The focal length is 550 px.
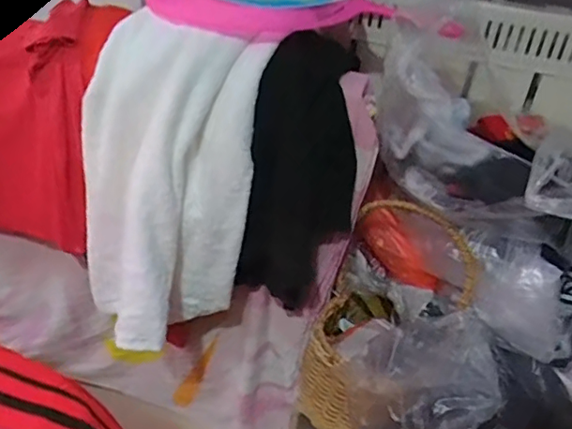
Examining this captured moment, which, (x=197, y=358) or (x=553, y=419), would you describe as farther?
(x=197, y=358)

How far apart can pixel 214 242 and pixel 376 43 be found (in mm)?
350

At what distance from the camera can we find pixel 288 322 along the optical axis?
0.83 metres

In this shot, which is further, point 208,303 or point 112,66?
point 208,303

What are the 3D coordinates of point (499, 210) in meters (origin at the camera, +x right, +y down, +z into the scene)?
(0.229, -0.004, 0.595)

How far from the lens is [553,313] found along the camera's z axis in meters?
0.65

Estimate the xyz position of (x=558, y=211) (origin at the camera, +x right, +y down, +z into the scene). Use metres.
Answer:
(0.237, -0.003, 0.482)

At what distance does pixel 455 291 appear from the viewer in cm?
71.3

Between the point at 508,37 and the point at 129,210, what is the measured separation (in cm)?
50.9

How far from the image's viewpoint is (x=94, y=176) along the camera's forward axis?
2.229ft

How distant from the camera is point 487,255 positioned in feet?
2.16

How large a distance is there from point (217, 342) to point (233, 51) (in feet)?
1.59

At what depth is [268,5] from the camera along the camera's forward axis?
0.64m

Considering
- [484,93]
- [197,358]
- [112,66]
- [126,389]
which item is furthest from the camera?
[126,389]

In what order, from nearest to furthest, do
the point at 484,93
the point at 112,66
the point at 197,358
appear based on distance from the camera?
the point at 112,66 < the point at 484,93 < the point at 197,358

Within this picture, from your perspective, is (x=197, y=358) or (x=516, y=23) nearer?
(x=516, y=23)

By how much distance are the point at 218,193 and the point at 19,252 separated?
47.9cm

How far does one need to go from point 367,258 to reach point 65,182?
17.09 inches

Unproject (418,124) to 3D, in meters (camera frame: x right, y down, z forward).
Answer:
(0.144, -0.098, 0.601)

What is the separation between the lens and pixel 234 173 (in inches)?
25.27

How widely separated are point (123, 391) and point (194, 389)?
166 millimetres

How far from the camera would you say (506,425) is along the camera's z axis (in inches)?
25.66

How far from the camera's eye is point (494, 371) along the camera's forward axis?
66.9 centimetres
